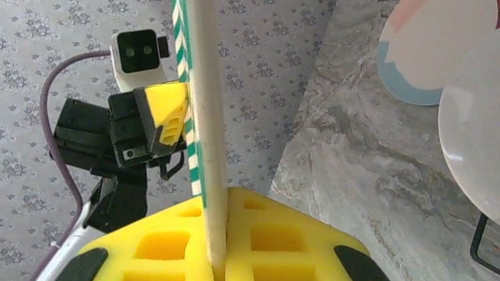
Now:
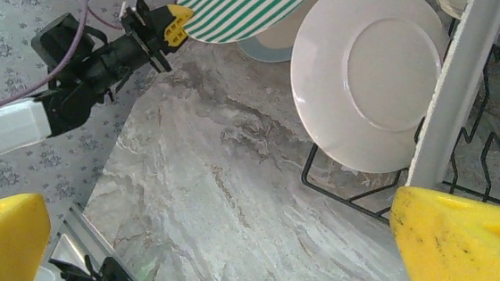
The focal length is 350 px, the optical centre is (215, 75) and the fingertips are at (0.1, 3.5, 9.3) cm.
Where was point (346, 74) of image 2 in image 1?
out of view
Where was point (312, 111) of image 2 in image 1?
[475, 169]
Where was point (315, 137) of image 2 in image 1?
[483, 204]
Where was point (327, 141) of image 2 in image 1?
[499, 210]
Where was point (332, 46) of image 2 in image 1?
[493, 95]
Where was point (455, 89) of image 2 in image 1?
out of view
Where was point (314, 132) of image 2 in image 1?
[481, 197]
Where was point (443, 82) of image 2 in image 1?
out of view
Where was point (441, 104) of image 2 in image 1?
out of view
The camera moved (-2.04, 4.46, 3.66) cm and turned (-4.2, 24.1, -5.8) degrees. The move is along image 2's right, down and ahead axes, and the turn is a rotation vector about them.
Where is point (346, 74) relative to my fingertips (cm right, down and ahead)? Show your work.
Match in image 1: out of view, so can't triangulate
Estimated depth ≈ 32.2 cm
Right of the camera = (x − centre x) × depth ÷ focal length = (346 − 215) × 32.2 ÷ 350 = 12.1 cm
Down from the camera = (y − centre y) × depth ÷ focal length = (74 − 75) × 32.2 ÷ 350 = -0.1 cm
Offset = (right, down, depth) − fingertips = (12.1, -0.1, 32.2) − (0.1, 3.5, 9.3) = (12.0, -3.6, 22.9) cm
Between the fingers? no
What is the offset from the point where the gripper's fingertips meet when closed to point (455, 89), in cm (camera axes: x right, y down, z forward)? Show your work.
Match in image 1: out of view, so can't triangulate
Estimated depth ≈ 18.6 cm
Right of the camera ≈ 12.9 cm
Down from the camera ≈ 0.8 cm
Offset = (right, down, depth) − fingertips = (12.9, 0.8, 18.6) − (0.1, 3.5, 9.3) = (12.8, -2.7, 9.3) cm
Between the fingers? no
